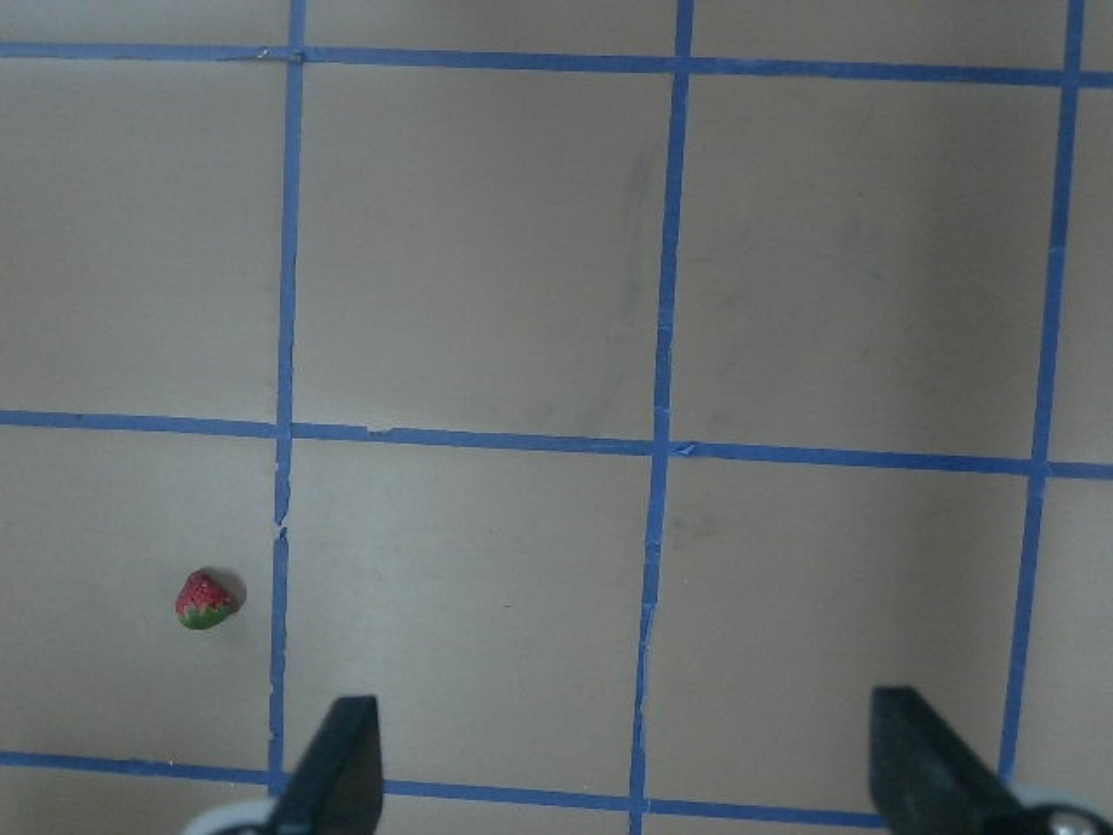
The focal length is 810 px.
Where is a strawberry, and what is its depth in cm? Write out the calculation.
Pixel: (202, 604)
Edges: (185, 583), (219, 623)
Span in the image = √((219 − 185)² + (623 − 583)²) = 52 px
True span ≈ 3.3 cm
Depth = focal length × true span ÷ span in the image = 810 × 3.3 ÷ 52 = 51.4 cm
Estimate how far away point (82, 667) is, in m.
0.545
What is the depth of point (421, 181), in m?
0.512
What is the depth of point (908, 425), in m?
0.510
